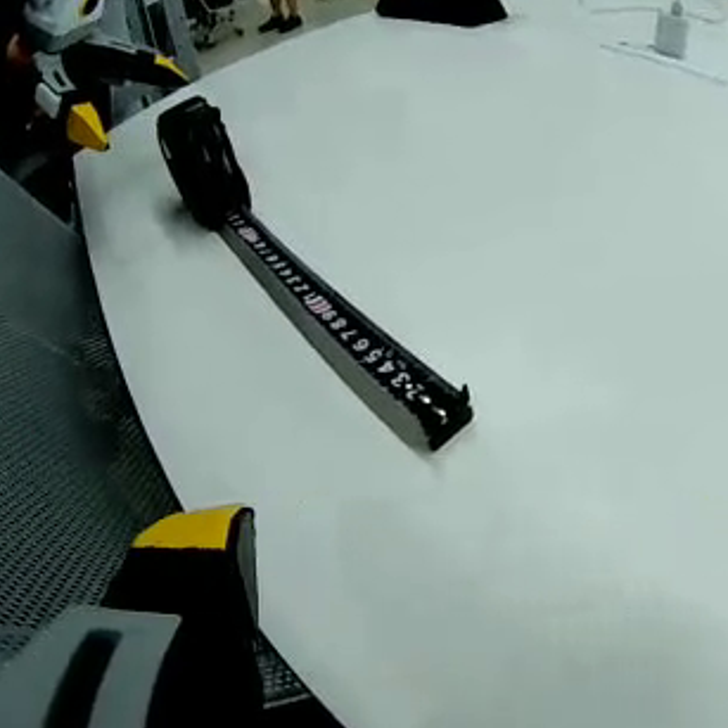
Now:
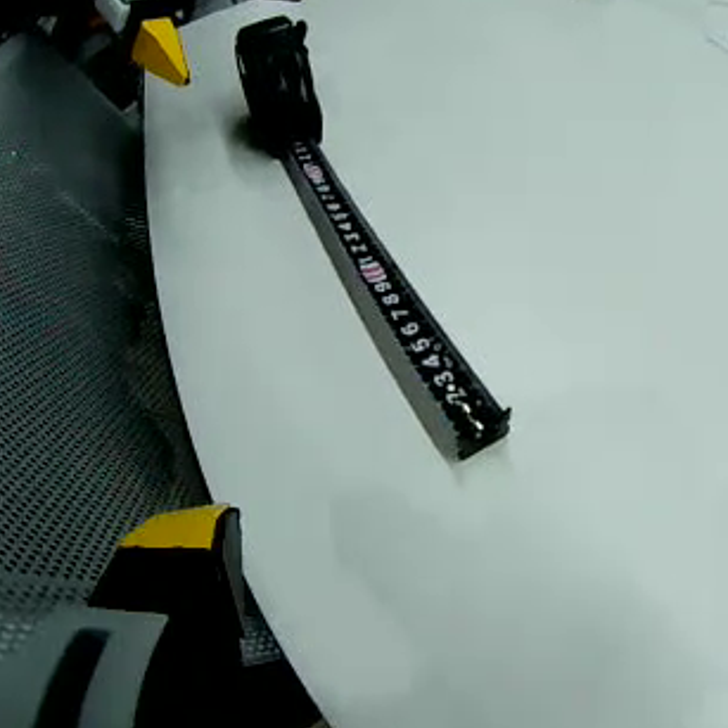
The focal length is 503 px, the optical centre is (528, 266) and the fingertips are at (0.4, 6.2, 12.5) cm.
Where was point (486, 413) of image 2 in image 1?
[446, 399]
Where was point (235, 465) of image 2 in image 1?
[217, 501]
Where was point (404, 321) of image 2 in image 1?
[354, 339]
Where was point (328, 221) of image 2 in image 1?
[269, 271]
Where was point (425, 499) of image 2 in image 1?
[404, 493]
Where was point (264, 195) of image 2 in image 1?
[204, 260]
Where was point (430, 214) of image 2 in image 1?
[367, 253]
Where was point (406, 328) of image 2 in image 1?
[357, 344]
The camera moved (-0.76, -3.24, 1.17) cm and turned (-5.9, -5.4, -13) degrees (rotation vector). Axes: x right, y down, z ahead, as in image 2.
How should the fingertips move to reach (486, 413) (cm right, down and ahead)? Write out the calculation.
Same point in image 1: (446, 399)
Lens distortion: small
With the camera's turn undone = (446, 399) rotated by (5.9, 5.4, 13) degrees = (474, 328)
Disparity in y = 328 − 413 = -85 px
Pixels from centre = 328 − 266 = 62 px
Depth = (focal length × move down − pixels from centre × move ahead) / disparity = (503 × (-3.24) − 62 × 1.17) / (-85) = (-1629.72 − 72.54) / (-85) = -1702.26 / (-85) = 20.0 cm
Right of the camera ≈ -1.7 cm
Down from the camera ≈ 6.0 cm
Offset = (right, down, depth) − fingertips = (-1.7, 6.0, 20.0) − (0.4, 6.2, 12.5) = (-2.1, -0.2, 7.5) cm
Between the fingers? no
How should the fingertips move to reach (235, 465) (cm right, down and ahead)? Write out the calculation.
Same point in image 1: (217, 501)
Lens distortion: large, but it mostly cancels out here
With the camera's turn undone = (217, 501) rotated by (5.9, 5.4, 13) degrees = (253, 367)
Disparity in y = 367 − 465 = -98 px
Pixels from centre = 367 − 266 = 101 px
Depth = (focal length × move down − pixels from centre × move ahead) / disparity = (503 × (-3.24) − 101 × 1.17) / (-98) = (-1629.72 − 118.17) / (-98) = -1747.89 / (-98) = 17.8 cm
Right of the camera ≈ -12.6 cm
Down from the camera ≈ 8.7 cm
Offset = (right, down, depth) − fingertips = (-12.6, 8.7, 17.8) − (0.4, 6.2, 12.5) = (-13.0, 2.5, 5.3) cm
Between the fingers? no
